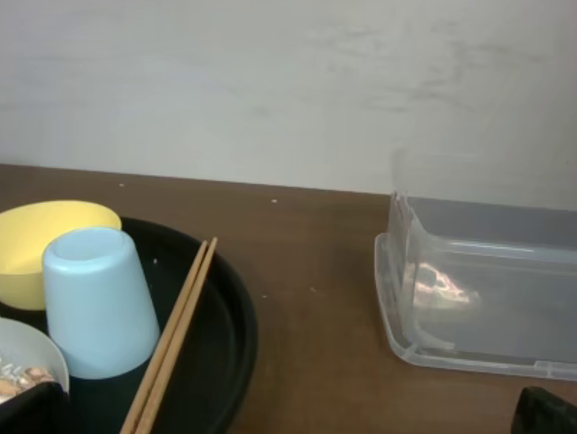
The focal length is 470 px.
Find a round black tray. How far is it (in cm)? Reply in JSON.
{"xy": [214, 367], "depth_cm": 33.2}
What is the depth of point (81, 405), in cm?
29.8
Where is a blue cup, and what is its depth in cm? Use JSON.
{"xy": [102, 325], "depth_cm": 30.2}
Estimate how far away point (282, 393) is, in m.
0.319
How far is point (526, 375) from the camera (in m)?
0.341
